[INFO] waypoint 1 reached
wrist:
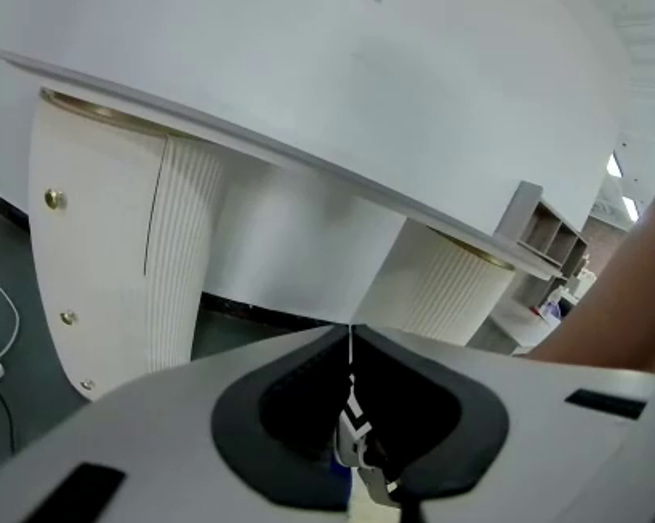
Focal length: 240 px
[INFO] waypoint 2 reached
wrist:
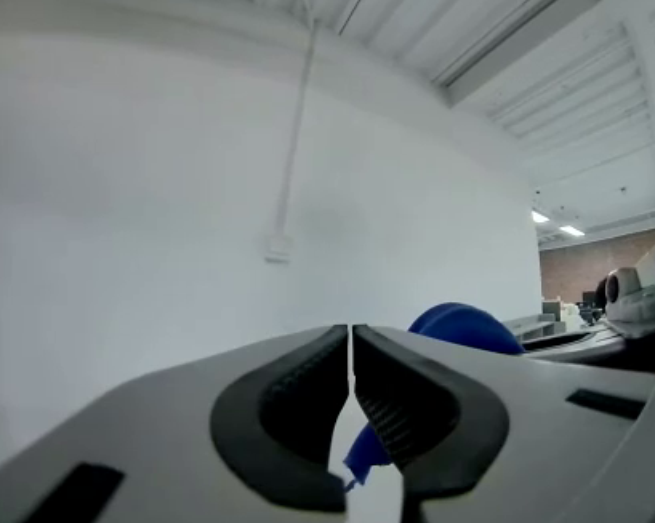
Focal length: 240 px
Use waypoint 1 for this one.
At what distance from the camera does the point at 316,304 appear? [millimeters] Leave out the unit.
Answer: 1021
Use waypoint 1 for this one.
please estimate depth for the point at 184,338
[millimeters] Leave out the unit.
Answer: 582
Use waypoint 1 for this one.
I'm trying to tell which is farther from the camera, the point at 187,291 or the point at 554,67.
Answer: point at 554,67
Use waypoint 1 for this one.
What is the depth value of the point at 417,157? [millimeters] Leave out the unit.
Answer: 768
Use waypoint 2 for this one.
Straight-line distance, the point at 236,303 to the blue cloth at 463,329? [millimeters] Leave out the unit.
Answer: 728
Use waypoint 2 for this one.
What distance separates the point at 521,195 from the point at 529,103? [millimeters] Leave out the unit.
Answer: 747
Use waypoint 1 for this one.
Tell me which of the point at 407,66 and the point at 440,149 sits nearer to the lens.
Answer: point at 407,66
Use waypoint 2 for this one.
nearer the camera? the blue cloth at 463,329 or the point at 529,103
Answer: blue cloth at 463,329
